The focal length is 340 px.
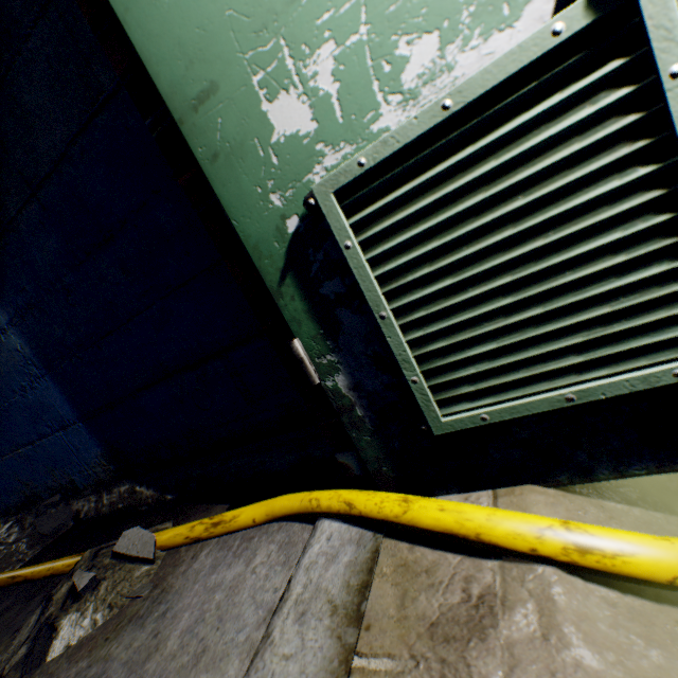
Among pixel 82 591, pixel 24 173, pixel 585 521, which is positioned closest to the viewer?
pixel 585 521

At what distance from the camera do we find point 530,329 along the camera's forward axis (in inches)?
26.8

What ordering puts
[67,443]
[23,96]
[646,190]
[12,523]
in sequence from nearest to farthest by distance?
[646,190] → [23,96] → [67,443] → [12,523]

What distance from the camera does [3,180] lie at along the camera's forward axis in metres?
1.52

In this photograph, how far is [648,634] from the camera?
21.2 inches

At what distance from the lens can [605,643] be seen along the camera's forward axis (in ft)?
1.72

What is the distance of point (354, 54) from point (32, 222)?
67.2 inches

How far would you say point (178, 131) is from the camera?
833 mm

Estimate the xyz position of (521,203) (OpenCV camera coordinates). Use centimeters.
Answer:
(33, -24, 61)

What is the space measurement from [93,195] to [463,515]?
1720 millimetres

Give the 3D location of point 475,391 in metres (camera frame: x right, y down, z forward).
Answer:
(0.30, 0.12, 0.76)

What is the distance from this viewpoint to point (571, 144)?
558mm

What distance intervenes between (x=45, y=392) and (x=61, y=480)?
765 mm

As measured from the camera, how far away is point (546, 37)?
0.51 metres

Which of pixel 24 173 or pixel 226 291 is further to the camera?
pixel 24 173

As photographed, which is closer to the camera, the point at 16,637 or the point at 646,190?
the point at 646,190

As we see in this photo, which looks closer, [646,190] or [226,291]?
[646,190]

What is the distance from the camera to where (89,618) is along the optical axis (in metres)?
1.19

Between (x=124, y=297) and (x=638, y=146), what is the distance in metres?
1.75

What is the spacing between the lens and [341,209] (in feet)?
2.35

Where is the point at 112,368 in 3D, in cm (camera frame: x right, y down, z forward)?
(-116, 15, 174)

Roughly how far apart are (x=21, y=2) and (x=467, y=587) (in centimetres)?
221

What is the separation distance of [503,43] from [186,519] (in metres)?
1.93
